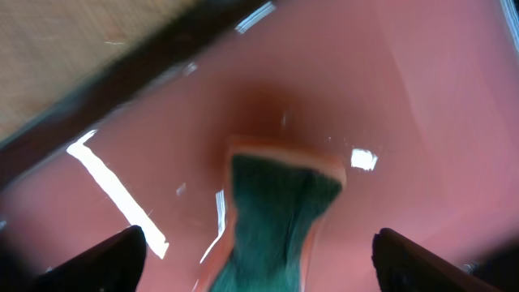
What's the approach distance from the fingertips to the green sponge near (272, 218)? 1.2 cm
